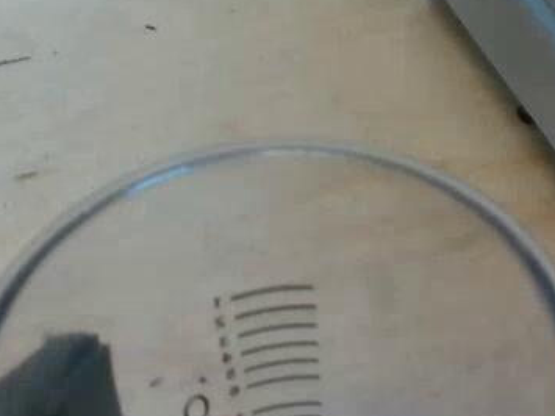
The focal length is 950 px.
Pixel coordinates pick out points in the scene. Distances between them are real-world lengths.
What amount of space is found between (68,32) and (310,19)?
3.43 inches

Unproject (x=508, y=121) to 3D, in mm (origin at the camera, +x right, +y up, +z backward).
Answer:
(72, 27, -291)

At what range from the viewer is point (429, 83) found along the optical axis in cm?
30.8

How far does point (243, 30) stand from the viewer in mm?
338

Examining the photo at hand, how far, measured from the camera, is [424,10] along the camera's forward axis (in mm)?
339

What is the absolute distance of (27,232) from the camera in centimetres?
27.3

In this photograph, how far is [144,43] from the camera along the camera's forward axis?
337 millimetres

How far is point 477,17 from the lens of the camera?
0.935ft

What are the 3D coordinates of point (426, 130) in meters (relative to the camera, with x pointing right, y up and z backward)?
(0.046, 0.024, -0.291)

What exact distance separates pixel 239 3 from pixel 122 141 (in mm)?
83

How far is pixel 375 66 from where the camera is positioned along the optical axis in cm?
31.7

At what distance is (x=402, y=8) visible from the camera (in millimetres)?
340

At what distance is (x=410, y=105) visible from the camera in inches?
11.83

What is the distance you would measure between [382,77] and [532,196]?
72 millimetres

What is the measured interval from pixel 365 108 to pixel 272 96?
3.1 centimetres

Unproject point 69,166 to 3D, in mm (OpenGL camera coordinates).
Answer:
(-63, 13, -292)

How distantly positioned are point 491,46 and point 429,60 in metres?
0.041
